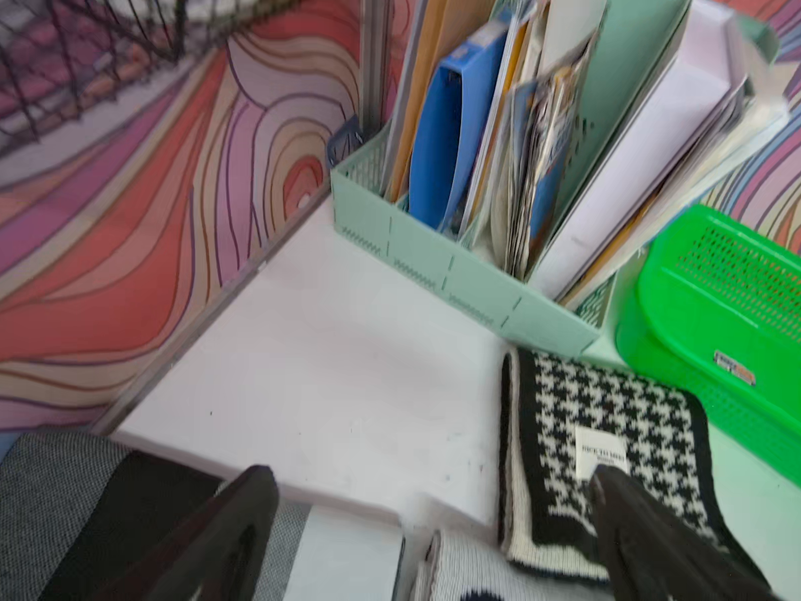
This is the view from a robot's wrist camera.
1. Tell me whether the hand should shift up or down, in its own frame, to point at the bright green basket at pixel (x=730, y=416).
down
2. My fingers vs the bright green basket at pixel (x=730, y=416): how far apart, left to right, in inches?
right 12.6 in
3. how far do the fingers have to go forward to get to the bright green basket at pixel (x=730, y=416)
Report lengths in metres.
approximately 0.202 m
